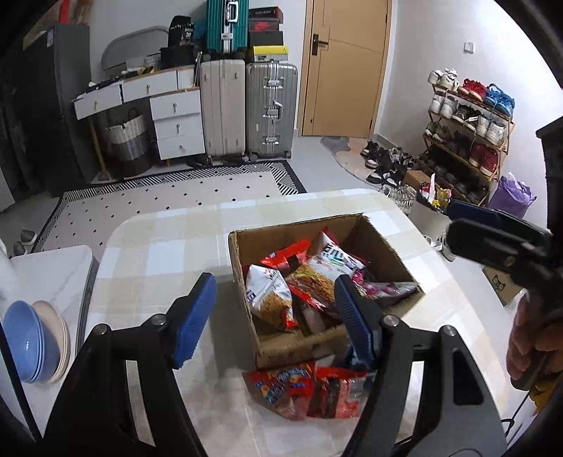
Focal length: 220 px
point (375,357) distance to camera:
6.1 centimeters
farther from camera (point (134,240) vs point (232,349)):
Point (134,240)
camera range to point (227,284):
36.0 centimeters
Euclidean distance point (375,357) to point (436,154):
245.9 centimeters
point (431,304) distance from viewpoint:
32.1 centimeters
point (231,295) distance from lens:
34.6 centimeters
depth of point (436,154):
170.6 centimeters
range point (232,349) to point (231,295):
9.6 centimeters
